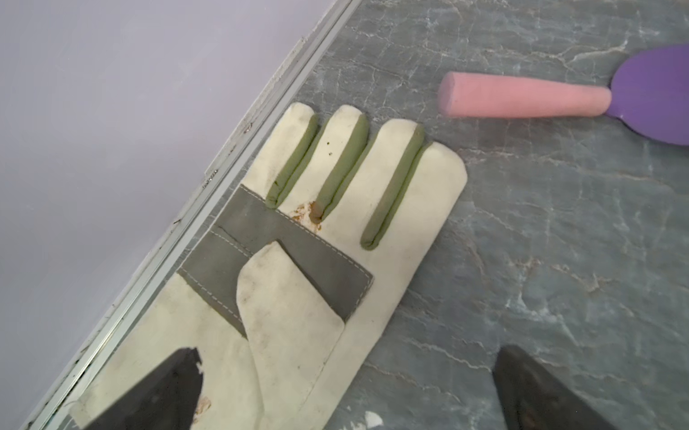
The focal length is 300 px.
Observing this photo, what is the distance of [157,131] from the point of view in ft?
0.775

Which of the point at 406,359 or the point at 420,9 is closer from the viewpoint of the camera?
the point at 406,359

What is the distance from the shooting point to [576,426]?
6.8cm

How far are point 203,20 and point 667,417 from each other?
1.186ft

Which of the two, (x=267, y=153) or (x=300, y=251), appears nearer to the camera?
(x=300, y=251)

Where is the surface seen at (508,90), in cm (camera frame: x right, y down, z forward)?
(10.2, -7.3, 18.7)

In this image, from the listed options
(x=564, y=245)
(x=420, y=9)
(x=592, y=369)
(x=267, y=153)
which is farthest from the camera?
(x=420, y=9)

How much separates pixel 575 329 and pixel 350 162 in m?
0.156

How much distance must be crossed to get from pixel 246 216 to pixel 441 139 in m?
0.150

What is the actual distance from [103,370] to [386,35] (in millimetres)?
317

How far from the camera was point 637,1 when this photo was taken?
22.8 cm

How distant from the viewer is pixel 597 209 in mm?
181

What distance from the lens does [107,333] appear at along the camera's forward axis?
22.3cm

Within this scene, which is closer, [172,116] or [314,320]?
[314,320]

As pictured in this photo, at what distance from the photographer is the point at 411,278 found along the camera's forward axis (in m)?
0.188

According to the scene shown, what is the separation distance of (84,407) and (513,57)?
0.372 meters

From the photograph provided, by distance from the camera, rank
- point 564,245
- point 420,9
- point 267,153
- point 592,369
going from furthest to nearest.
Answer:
point 420,9, point 267,153, point 564,245, point 592,369

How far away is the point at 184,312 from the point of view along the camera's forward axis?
20.0cm

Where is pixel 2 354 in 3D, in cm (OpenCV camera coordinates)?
(-22.8, 8.6, 20.5)

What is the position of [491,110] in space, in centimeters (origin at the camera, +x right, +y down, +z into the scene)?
(9.3, -6.3, 19.1)

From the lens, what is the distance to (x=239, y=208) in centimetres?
22.0

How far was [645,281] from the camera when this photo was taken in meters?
0.164

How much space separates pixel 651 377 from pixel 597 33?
0.218 meters
